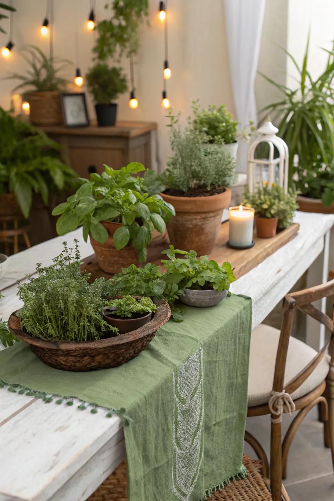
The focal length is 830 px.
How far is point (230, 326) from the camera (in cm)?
206.8
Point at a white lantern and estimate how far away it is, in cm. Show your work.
Position in the image: (269, 164)
Edge pixels: (269, 185), (270, 122)
Apparent span = sqrt((270 - 269)^2 + (185 - 122)^2) = 63 px
Actual span ≈ 20.9 cm
Depth = focal length * actual span / apparent span = 830 * 20.9 / 63 = 275.3 cm
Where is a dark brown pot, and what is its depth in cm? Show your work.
Position in the image: (93, 349)
Edge pixels: (33, 352), (169, 317)
Apparent span = sqrt((169 - 33)^2 + (352 - 317)^2) = 140 px
Actual span ≈ 30.7 cm
Depth = focal length * actual span / apparent span = 830 * 30.7 / 140 = 182.0 cm
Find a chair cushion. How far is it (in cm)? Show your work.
Position in the image: (268, 364)
Edge pixels: (250, 362), (328, 369)
Apparent span = sqrt((328 - 250)^2 + (369 - 362)^2) = 78 px
Actual span ≈ 23.4 cm
Depth = focal length * actual span / apparent span = 830 * 23.4 / 78 = 249.0 cm
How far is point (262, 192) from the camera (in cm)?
264.2
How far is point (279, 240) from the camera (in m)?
2.59
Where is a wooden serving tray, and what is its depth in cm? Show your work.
Position in the image: (218, 253)
Edge pixels: (81, 266), (294, 236)
Apparent span = sqrt((294 - 81)^2 + (266 - 236)^2) = 215 px
Actual span ≈ 63.3 cm
Depth = focal length * actual span / apparent span = 830 * 63.3 / 215 = 244.4 cm
